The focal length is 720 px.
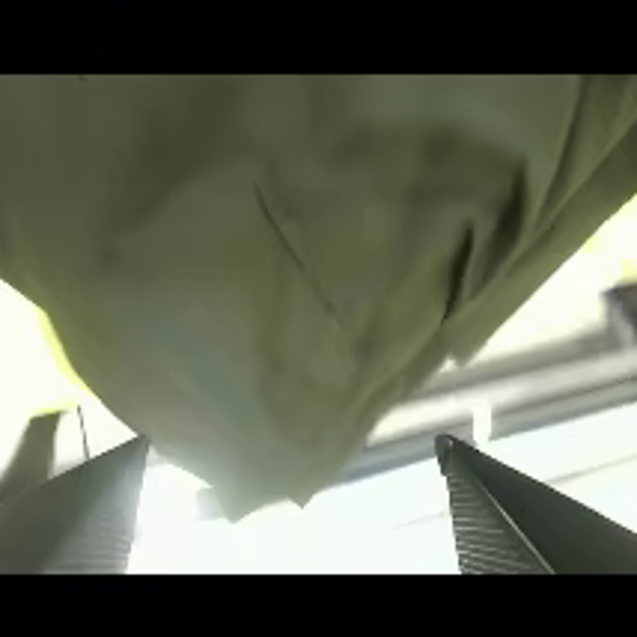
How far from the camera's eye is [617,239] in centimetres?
31.7

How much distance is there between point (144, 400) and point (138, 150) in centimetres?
9.5

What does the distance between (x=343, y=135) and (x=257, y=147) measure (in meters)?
0.03

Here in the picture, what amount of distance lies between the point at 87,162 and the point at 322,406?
130mm

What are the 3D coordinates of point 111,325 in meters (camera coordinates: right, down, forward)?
(-0.076, 0.003, 0.262)

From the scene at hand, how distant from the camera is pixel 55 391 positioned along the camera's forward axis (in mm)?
273

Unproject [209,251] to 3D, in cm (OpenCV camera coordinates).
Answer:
(-4.0, -2.5, 26.1)

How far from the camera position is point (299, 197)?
0.26 meters

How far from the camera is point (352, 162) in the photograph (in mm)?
264

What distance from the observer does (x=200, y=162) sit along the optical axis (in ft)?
0.82

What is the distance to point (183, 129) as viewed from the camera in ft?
0.81

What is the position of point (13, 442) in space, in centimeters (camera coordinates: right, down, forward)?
(-11.9, 4.8, 27.3)

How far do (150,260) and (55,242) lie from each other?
0.109ft

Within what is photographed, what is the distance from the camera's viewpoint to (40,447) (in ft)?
0.90

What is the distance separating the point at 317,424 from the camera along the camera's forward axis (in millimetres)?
292

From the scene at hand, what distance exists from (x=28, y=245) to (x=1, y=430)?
0.249 ft

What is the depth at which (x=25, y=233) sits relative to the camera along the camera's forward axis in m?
0.25

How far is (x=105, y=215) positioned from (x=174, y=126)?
3.9cm
